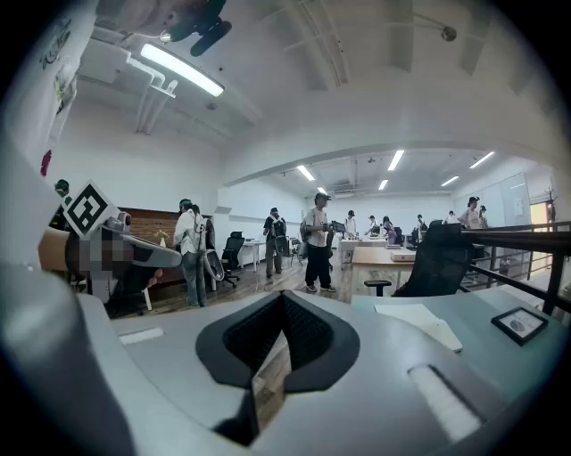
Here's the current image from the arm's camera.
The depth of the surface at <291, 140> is 1.97 m.
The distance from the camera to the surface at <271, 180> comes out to 4.29 m.
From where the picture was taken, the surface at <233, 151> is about 2.66 m away.
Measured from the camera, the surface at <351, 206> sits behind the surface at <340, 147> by 3.64 m.
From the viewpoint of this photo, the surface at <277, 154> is 2.10 m away.
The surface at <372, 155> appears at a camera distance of 3.39 m.
